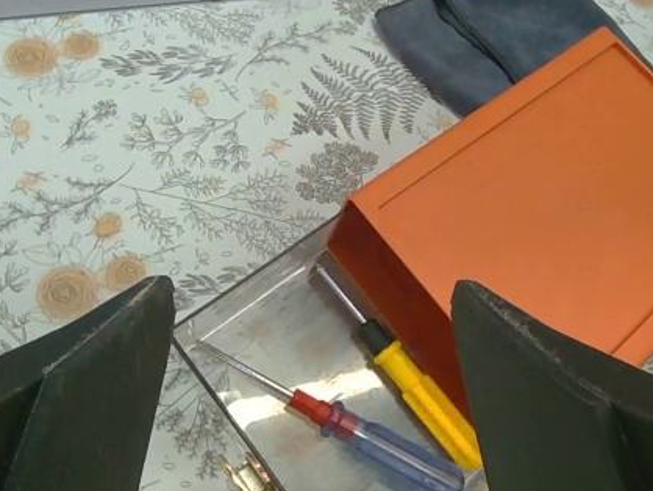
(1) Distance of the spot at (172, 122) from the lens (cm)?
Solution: around 48.2 cm
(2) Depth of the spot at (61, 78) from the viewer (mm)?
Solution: around 477 mm
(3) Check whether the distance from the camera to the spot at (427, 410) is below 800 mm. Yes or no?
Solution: yes
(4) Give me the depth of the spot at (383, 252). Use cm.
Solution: around 32.6 cm
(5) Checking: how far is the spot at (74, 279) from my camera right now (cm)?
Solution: around 42.4 cm
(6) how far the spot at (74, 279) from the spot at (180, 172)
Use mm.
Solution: around 110 mm
